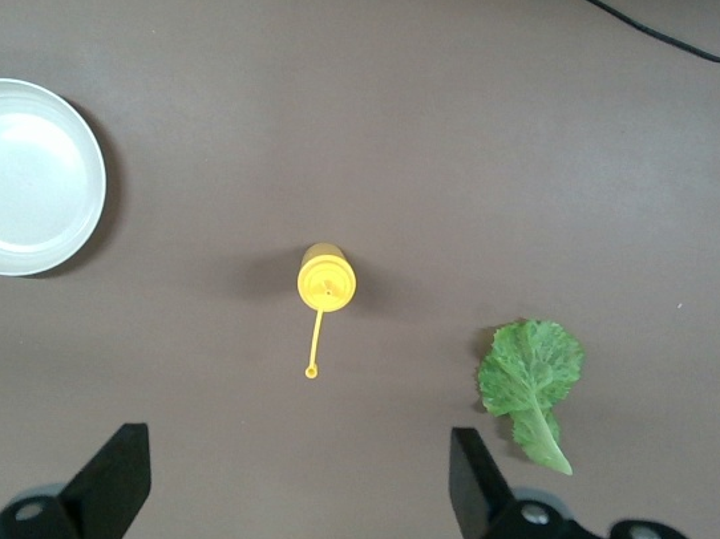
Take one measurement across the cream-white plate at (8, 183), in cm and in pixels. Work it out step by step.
Real size: about 19.8 cm
Edge pixels: (7, 80), (7, 274)
Apparent size = 274 - 80 = 194 px
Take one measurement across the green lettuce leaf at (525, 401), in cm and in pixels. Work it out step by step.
Real size: about 13.9 cm
Edge pixels: (521, 445), (535, 321)
Apparent size = sqrt((535 - 521)^2 + (445 - 321)^2) = 125 px
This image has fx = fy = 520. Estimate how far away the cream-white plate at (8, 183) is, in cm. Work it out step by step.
Depth = focal length * real size / apparent size = 520 * 19.8 / 194 = 53.1 cm
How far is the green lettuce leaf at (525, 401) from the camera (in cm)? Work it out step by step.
Depth = focal length * real size / apparent size = 520 * 13.9 / 125 = 57.8 cm
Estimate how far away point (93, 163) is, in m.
0.530
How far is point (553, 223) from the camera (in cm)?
56.6
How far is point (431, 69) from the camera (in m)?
0.545
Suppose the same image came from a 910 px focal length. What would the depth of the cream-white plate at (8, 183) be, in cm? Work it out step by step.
Depth = focal length * real size / apparent size = 910 * 19.8 / 194 = 92.9 cm
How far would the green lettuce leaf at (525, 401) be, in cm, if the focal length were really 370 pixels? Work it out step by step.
Depth = focal length * real size / apparent size = 370 * 13.9 / 125 = 41.1 cm
